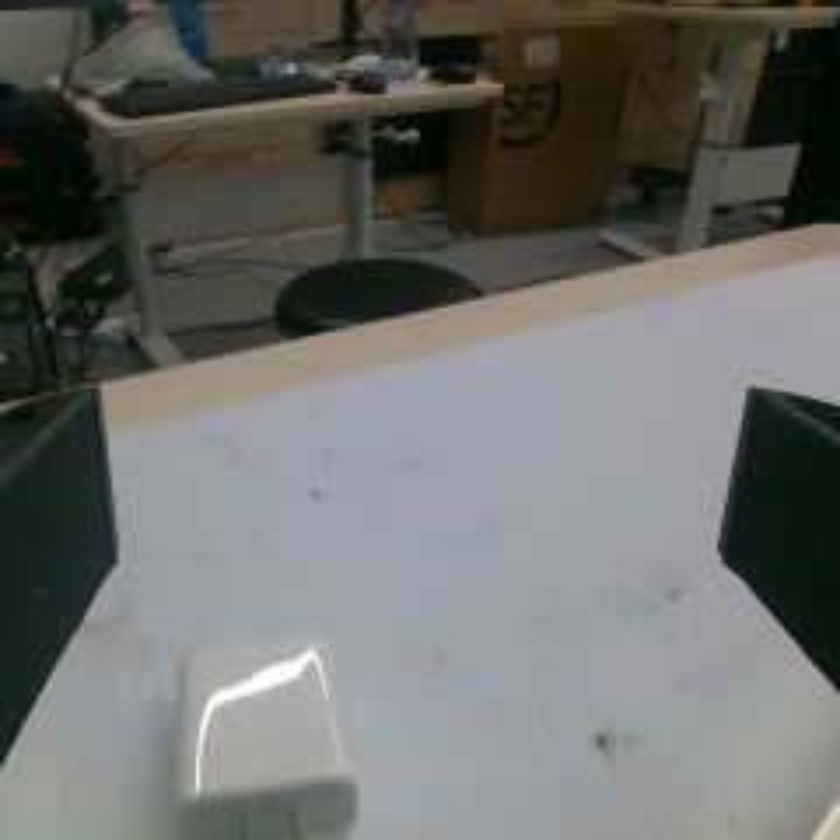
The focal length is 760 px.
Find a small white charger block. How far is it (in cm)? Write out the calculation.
Position in the image: (264, 736)
Opposite edges: (180, 740), (341, 740)
Apparent span = 341 − 180 = 161 px
Real span ≈ 4.3 cm
Depth = focal length × real span ÷ apparent span = 760 × 4.3 ÷ 161 = 20.3 cm
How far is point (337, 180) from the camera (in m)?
1.949
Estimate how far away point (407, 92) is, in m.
1.464
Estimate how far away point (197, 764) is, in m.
0.198
